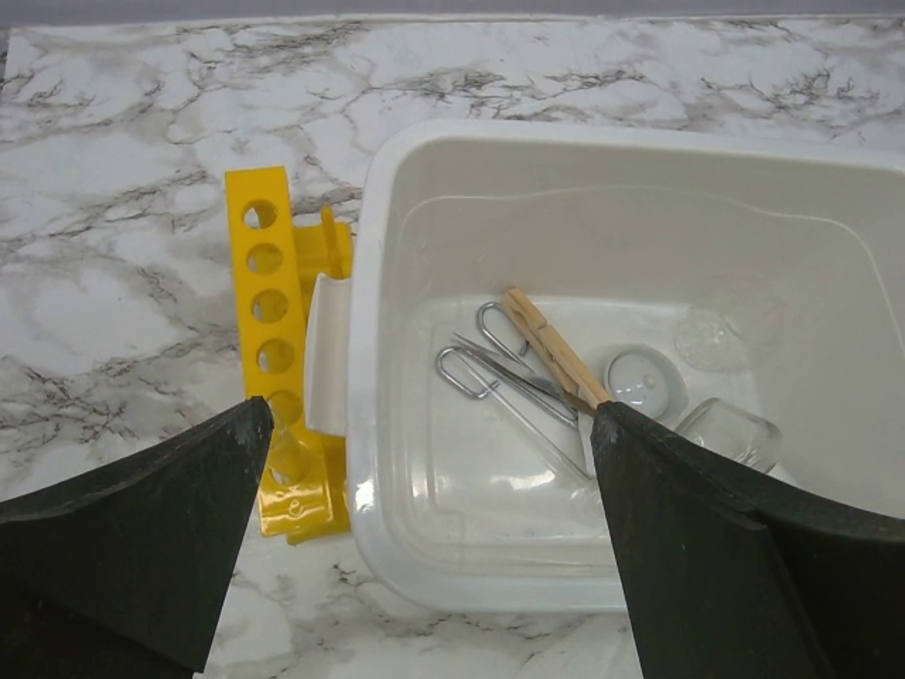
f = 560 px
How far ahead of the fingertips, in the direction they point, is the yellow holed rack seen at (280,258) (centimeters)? About 18 cm.
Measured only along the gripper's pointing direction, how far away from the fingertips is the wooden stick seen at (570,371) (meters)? 0.17 m in the pointing direction.
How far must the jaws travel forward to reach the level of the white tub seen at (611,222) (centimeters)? Roughly 20 cm.
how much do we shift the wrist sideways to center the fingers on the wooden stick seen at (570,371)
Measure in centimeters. 9 cm right, approximately.
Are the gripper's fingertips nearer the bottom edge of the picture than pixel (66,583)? No.
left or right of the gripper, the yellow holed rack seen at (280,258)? Confirmed: left.
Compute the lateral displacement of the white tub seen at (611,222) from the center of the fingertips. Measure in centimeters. Something like 10 cm right.
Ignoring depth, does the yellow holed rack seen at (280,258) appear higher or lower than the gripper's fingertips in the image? The yellow holed rack seen at (280,258) is higher in the image.
